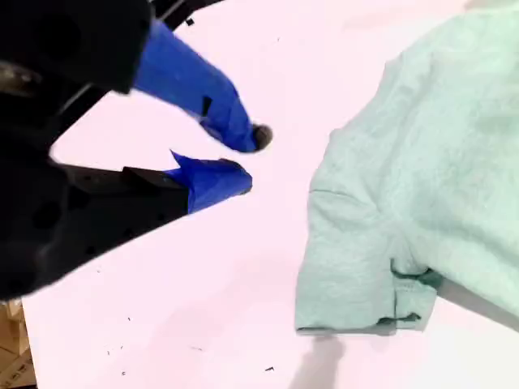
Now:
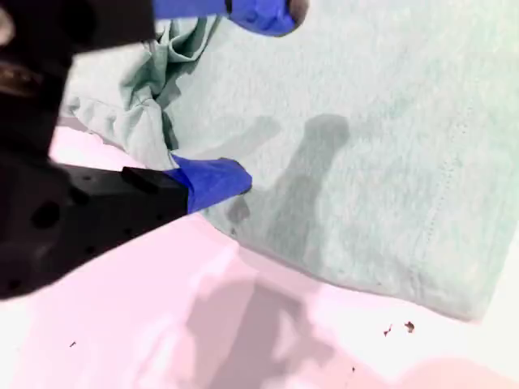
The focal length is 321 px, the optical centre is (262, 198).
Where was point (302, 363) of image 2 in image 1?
out of view
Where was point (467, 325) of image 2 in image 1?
out of view
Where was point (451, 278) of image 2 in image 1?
out of view
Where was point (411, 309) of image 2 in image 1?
out of view
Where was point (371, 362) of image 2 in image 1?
out of view
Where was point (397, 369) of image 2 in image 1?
out of view
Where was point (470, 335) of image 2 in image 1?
out of view
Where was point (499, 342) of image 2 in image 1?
out of view
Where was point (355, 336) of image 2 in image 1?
out of view
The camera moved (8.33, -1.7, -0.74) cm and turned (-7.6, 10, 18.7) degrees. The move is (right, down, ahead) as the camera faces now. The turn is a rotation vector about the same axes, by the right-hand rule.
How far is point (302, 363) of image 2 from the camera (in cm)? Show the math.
Same point in image 1: out of view, so can't triangulate
Estimated depth ≈ 9.9 cm
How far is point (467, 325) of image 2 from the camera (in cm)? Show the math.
Same point in image 1: out of view, so can't triangulate
Estimated depth ≈ 7.9 cm
